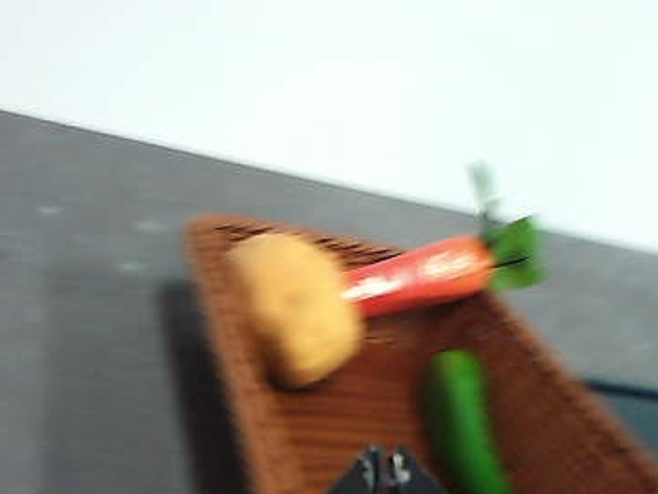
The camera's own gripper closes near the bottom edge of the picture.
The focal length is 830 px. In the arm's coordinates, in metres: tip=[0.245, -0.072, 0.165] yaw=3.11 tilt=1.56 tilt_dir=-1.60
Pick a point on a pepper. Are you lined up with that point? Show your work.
Pepper: pixel (469, 449)
Where the gripper would land if lowered vertically: below the picture
Error right in the picture ≈ 0.079 m
Error up in the picture ≈ 0.222 m
Picture right, in the arm's axes = (cos(yaw), sin(yaw)) = (cos(3.11), sin(3.11)) = (-1.000, 0.032)
Picture up, in the arm's axes = (-sin(yaw), cos(yaw)) = (-0.032, -1.000)
Move = error right × picture right + error up × picture up = 0.079 × (-1.000, 0.032) + 0.222 × (-0.032, -1.000) = (-0.086, -0.219) m
Goal = tip + move = (0.245, -0.072) + (-0.086, -0.219) = (0.159, -0.291) m
Distance to move = √((-0.086)² + (-0.219)²) = 0.235 m
Lined up (within 0.02 m)? 0.235 ≥ 0.02, so no
